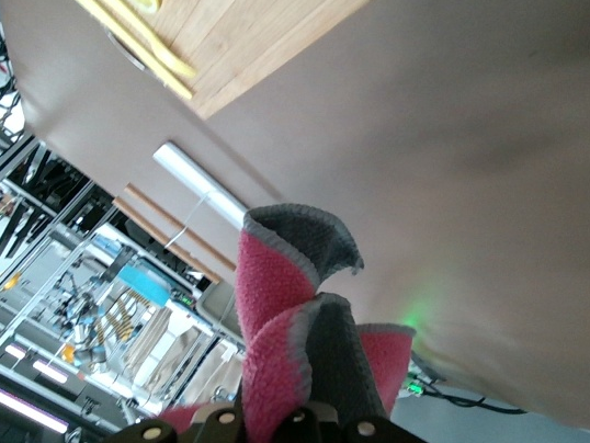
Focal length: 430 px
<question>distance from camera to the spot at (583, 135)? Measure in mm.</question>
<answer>288mm, roughly.</answer>
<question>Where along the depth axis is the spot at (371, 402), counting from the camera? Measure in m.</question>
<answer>Estimated at 0.143m.</answer>
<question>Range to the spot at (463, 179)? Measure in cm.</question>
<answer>About 39.4cm.</answer>
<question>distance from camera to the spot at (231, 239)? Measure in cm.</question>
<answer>Its depth is about 100.8cm.</answer>
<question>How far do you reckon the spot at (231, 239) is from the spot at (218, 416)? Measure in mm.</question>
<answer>Approximately 900mm.</answer>
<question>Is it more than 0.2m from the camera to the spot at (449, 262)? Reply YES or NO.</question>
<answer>YES.</answer>
